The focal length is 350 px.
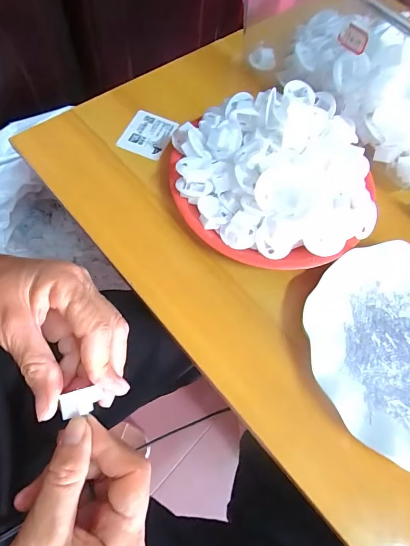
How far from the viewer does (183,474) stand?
64.3 centimetres

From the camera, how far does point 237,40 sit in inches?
18.39

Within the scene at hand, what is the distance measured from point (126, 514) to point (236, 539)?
0.199 metres

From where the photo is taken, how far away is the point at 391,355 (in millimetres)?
291

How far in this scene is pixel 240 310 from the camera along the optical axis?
0.315 meters

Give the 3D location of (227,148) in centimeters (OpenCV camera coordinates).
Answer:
(2.1, -11.6, 32.8)

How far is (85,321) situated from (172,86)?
34.3 cm

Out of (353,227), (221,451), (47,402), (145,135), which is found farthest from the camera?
(221,451)

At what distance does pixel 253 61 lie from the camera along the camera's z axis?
16.96 inches

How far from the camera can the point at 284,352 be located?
0.978 ft

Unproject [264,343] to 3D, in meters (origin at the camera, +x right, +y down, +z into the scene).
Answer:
(0.051, 0.061, 0.304)

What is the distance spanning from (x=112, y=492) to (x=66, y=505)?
2.3 cm

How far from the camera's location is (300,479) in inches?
10.44

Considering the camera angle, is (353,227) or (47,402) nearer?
(47,402)

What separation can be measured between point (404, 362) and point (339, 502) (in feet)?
0.392

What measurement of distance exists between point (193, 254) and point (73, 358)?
0.451 feet

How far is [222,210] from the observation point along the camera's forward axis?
0.317m

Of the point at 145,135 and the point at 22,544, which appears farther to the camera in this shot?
the point at 145,135

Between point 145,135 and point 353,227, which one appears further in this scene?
point 145,135

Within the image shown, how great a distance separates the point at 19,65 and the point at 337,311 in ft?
1.982

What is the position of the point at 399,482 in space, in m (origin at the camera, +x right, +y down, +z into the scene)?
(0.143, 0.154, 0.259)

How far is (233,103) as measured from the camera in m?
0.332

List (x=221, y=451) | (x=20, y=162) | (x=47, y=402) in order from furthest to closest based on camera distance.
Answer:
(x=221, y=451) > (x=20, y=162) > (x=47, y=402)
